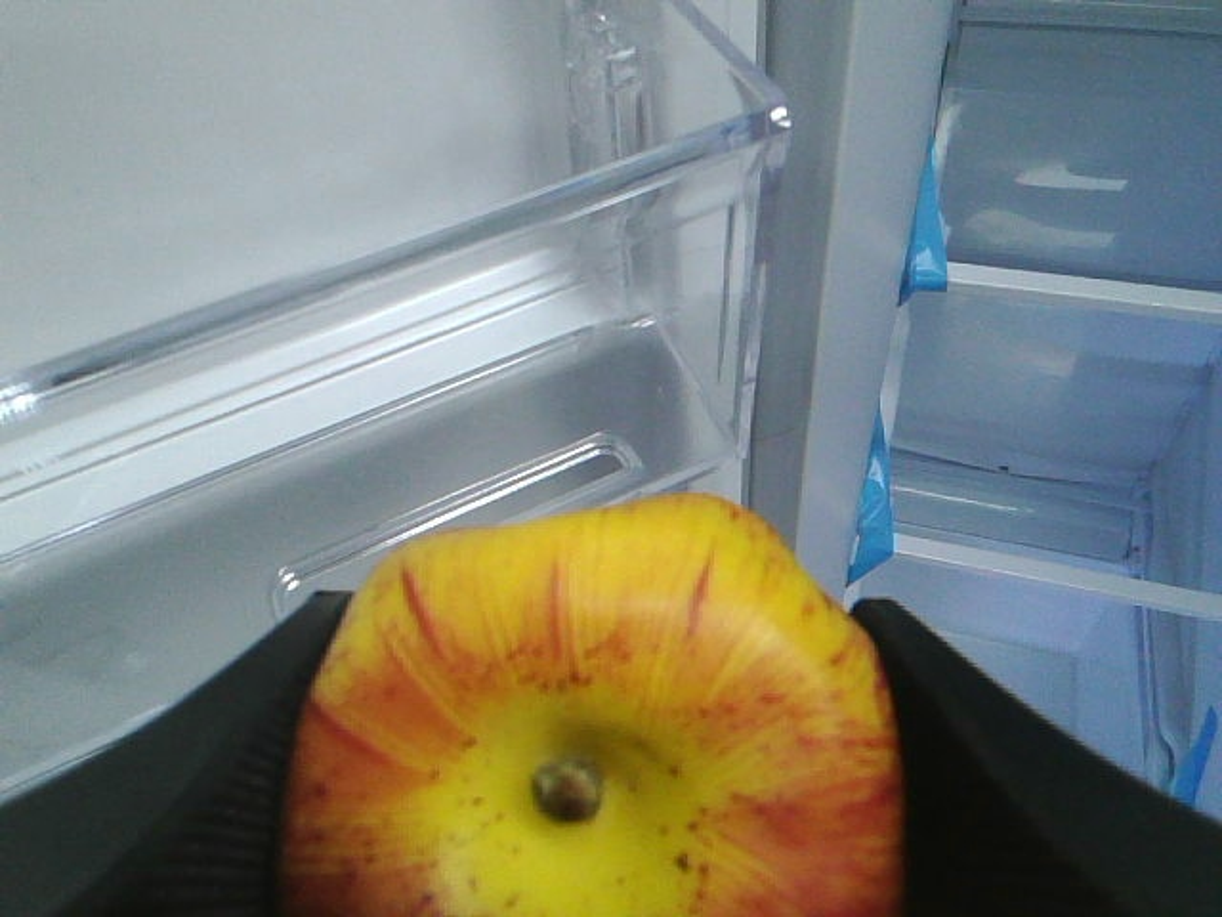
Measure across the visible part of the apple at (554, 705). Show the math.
Real size ≈ 5.8 cm
Opposite edges: (306, 705), (890, 705)
Apparent size = 890 − 306 = 584 px
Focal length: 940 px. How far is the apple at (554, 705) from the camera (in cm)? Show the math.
Depth = focal length × real size ÷ apparent size = 940 × 5.8 ÷ 584 = 9.3 cm
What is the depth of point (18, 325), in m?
0.267
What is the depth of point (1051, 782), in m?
0.077
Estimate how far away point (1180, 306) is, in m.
0.530
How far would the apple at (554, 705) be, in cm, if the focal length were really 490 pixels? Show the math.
Depth = focal length × real size ÷ apparent size = 490 × 5.8 ÷ 584 = 4.9 cm
